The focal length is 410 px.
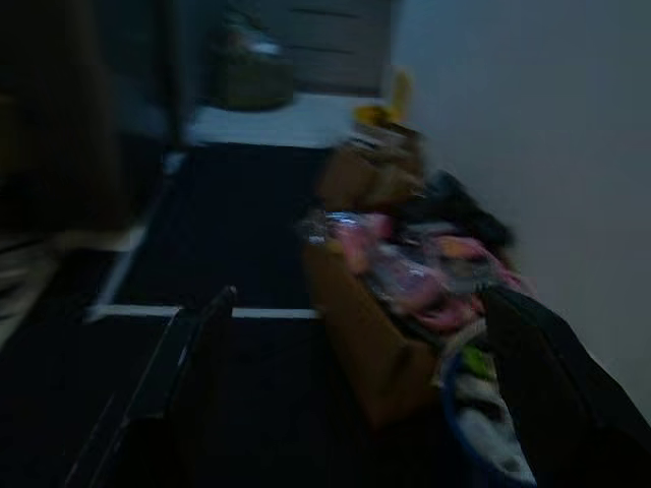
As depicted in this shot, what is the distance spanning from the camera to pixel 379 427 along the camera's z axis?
907 mm

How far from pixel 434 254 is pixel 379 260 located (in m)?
0.117

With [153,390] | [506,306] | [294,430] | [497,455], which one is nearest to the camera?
[153,390]

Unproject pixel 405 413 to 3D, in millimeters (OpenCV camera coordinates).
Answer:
(174, 386, 900)

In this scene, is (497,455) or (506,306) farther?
(497,455)

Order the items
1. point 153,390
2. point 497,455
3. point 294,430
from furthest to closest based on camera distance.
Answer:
point 294,430
point 497,455
point 153,390

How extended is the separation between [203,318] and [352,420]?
3.028ft

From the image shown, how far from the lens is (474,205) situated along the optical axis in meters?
1.035

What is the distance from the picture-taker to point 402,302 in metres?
0.822

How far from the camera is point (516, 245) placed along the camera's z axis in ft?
3.075

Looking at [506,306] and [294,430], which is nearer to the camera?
[506,306]

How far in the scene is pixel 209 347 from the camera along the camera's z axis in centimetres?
8.6

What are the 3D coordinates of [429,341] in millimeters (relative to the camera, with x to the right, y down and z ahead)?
(198, 199, 785)

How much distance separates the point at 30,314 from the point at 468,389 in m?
1.110

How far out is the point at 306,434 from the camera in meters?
0.892

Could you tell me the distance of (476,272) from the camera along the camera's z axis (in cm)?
85.3

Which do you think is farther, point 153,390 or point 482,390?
point 482,390

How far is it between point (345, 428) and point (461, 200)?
605mm

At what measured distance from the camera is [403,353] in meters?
0.767

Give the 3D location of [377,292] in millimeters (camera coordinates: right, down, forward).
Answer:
(109, 116, 863)

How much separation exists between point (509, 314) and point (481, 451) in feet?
2.318

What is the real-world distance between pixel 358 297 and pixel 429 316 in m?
0.149

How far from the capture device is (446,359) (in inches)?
29.80
